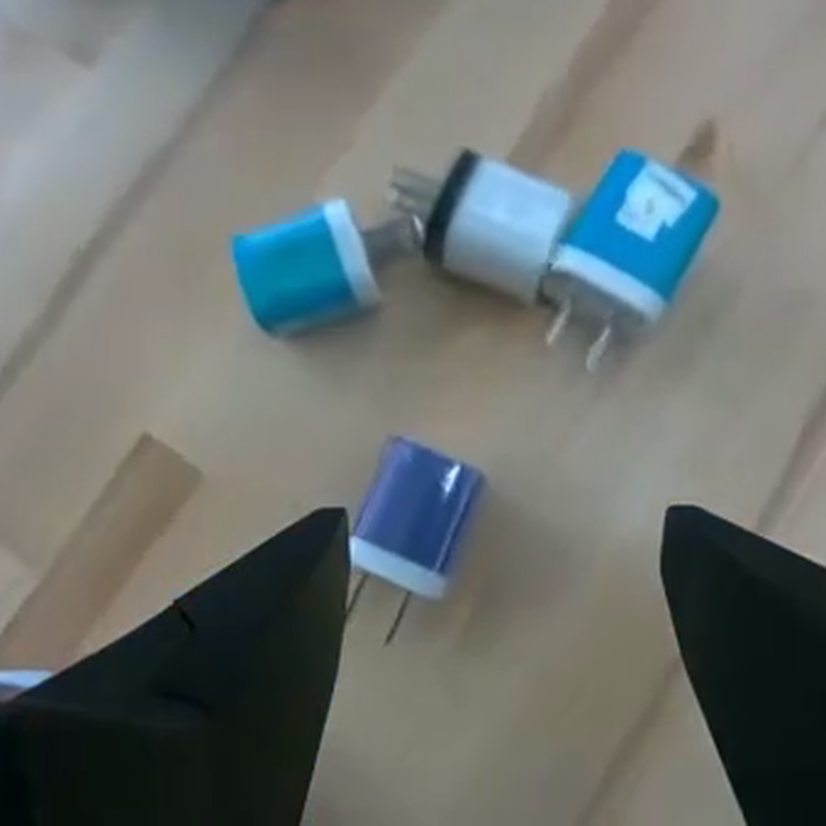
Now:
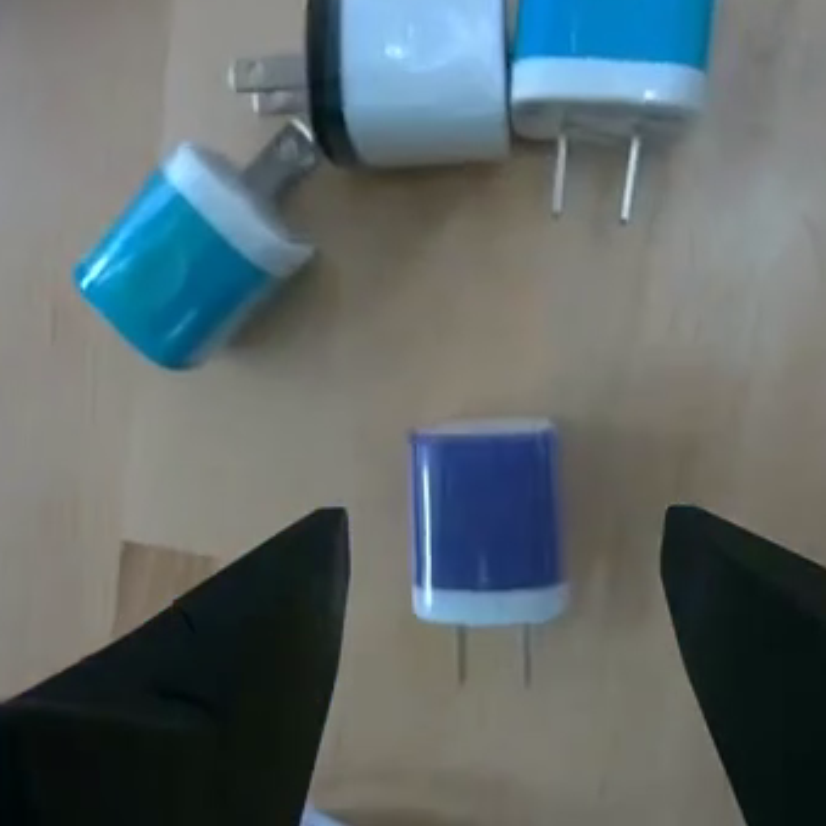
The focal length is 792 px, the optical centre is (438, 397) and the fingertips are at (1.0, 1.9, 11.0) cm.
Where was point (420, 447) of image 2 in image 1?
[398, 445]
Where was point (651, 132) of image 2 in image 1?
[620, 326]
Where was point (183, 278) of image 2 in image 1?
[302, 274]
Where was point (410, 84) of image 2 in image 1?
[494, 229]
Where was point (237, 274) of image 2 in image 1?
[336, 287]
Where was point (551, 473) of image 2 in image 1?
[471, 505]
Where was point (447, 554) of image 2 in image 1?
[380, 520]
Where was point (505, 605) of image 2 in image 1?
[403, 569]
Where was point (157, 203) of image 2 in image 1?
[309, 220]
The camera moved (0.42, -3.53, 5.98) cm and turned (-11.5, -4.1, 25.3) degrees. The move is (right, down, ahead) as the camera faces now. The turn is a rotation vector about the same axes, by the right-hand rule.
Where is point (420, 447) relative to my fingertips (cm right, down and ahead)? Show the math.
Same point in image 1: (398, 445)
Lens distortion: small
Without the rotation = (398, 445) rotated by (11.5, 4.1, -25.3) degrees = (443, 291)
Shift in y = 291 - 447 = -156 px
Pixels from centre = 291 - 397 = -106 px
Depth = (focal length × move down - pixels from centre × move ahead) / shift = (792 × (-3.53) - (-106) × 5.98) / (-156) = (-2795.76 - (-633.88)) / (-156) = -2161.88 / (-156) = 13.9 cm
Right of the camera = (x - centre x) × depth / focal length = (420 - 438) × 13.9 / 792 = -0.3 cm
Down from the camera = (y - centre y) × depth / focal length = (447 - 397) × 13.9 / 792 = 0.9 cm
Offset = (right, down, depth) - fingertips = (-0.3, 0.9, 13.9) - (1.0, 1.9, 11.0) = (-1.3, -1.0, 2.9) cm
Between the fingers? no
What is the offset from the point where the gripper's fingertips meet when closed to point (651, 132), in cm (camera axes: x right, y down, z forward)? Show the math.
Same point in image 1: (620, 326)
Lens distortion: small
Without the rotation = (620, 326) rotated by (11.5, 4.1, -25.3) degrees = (602, 73)
Shift in y = 73 - 132 = -59 px
Pixels from centre = 73 - 397 = -324 px
Depth = (focal length × move down - pixels from centre × move ahead) / shift = (792 × (-3.53) - (-324) × 5.98) / (-59) = (-2795.76 - (-1937.52)) / (-59) = -858.24 / (-59) = 14.5 cm
Right of the camera = (x - centre x) × depth / focal length = (651 - 438) × 14.5 / 792 = 3.9 cm
Down from the camera = (y - centre y) × depth / focal length = (132 - 397) × 14.5 / 792 = -4.9 cm
Offset = (right, down, depth) - fingertips = (3.9, -4.9, 14.5) - (1.0, 1.9, 11.0) = (2.9, -6.8, 3.5) cm
Between the fingers? no
